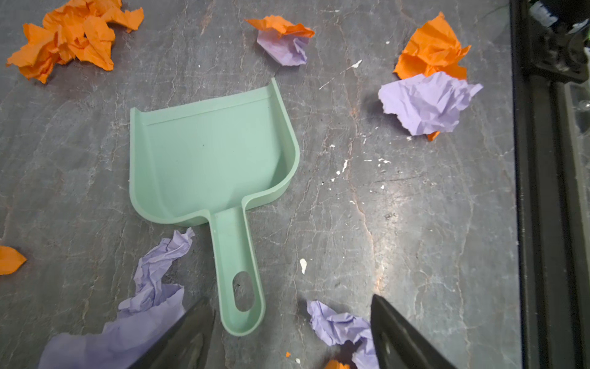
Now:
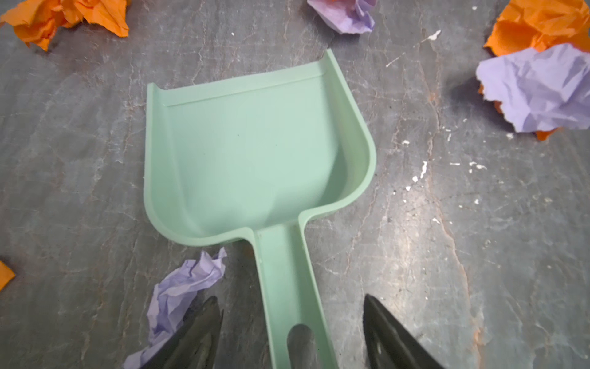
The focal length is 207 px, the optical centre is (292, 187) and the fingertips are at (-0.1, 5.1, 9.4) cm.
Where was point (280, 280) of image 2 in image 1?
[230, 245]
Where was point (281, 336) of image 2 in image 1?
[227, 281]
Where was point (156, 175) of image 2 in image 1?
[138, 177]
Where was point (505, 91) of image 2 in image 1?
[401, 106]
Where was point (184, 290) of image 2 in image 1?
[161, 257]
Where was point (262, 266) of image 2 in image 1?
[216, 235]
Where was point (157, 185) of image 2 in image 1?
[139, 184]
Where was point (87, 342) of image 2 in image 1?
[86, 306]
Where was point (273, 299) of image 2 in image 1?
[223, 257]
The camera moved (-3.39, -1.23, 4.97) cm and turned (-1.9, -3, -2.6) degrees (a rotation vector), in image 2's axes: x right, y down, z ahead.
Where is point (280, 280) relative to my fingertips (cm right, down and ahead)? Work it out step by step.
Same point in image 1: (230, 245)
Lens distortion: small
Without the rotation = (230, 245) rotated by (1.9, 3, 2.6) degrees = (240, 234)
Shift in y = 234 - 280 = -46 px
Pixels from centre = 234 - 187 = 47 px
Depth = (focal length × move down - pixels from centre × move ahead) / shift = (207 × (-1.23) - 47 × 4.97) / (-46) = (-254.61 - 233.59) / (-46) = -488.2 / (-46) = 10.6 cm
Right of the camera ≈ -0.6 cm
Down from the camera ≈ 4.4 cm
Offset = (right, down, depth) - fingertips = (-0.6, 4.4, 10.6) - (-0.1, 5.1, 9.4) = (-0.5, -0.7, 1.2) cm
Between the fingers? maybe
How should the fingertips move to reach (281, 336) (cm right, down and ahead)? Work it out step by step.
Same point in image 1: (227, 281)
Lens distortion: small
Without the rotation = (227, 281) rotated by (1.9, 3, 2.6) degrees = (236, 269)
Shift in y = 269 - 336 = -67 px
Pixels from centre = 269 - 187 = 82 px
Depth = (focal length × move down - pixels from centre × move ahead) / shift = (207 × (-1.23) - 82 × 4.97) / (-67) = (-254.61 - 407.54) / (-67) = -662.15 / (-67) = 9.9 cm
Right of the camera ≈ -0.6 cm
Down from the camera ≈ 6.7 cm
Offset = (right, down, depth) - fingertips = (-0.6, 6.7, 9.9) - (-0.1, 5.1, 9.4) = (-0.5, 1.6, 0.5) cm
Between the fingers? maybe
